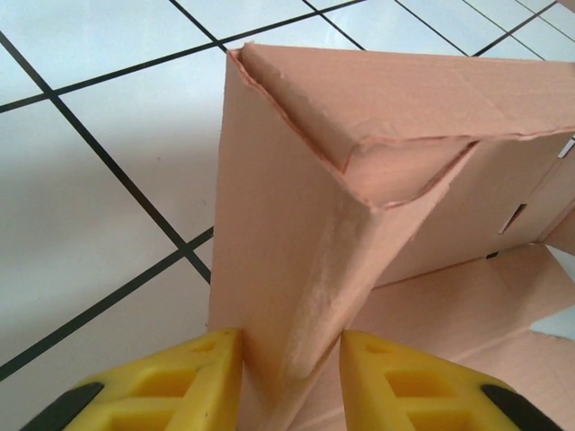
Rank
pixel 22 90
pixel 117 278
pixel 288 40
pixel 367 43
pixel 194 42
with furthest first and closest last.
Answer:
pixel 367 43, pixel 288 40, pixel 194 42, pixel 22 90, pixel 117 278

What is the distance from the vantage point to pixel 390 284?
165 mm

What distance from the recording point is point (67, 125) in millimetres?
158

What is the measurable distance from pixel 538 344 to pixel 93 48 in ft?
0.882

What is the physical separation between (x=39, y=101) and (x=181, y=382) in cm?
15.3

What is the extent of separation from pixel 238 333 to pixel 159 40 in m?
0.185

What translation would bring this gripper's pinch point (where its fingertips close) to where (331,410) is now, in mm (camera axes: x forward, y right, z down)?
(33, 15, 35)

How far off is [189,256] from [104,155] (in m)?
0.060

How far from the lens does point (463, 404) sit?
5.9cm

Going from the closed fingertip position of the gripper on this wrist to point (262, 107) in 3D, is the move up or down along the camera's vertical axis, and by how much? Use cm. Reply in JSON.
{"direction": "up", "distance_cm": 5.3}

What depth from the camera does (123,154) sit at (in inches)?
6.23

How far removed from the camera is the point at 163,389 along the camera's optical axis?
7.4 cm

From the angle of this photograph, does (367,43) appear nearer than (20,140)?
No

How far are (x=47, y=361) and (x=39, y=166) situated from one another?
78 mm

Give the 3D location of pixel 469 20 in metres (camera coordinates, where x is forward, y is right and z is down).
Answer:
(0.350, 0.183, -0.196)

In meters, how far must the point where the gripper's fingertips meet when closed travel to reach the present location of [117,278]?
0.074

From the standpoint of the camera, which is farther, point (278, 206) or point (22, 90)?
point (22, 90)

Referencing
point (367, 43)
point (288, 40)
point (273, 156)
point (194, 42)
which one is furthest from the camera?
point (367, 43)

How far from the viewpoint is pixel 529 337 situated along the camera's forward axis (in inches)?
6.66

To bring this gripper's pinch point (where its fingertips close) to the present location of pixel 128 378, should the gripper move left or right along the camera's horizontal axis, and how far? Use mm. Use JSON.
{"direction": "left", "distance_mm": 31}

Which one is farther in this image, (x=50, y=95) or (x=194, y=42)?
(x=194, y=42)

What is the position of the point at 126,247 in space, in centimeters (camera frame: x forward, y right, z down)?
(13.7, -6.2, 1.2)

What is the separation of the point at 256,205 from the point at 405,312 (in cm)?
11.5

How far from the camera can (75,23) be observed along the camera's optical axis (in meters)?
0.191

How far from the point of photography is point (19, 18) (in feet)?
0.596

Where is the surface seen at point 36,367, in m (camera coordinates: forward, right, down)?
(0.110, -0.078, 0.047)

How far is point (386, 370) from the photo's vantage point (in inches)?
2.77
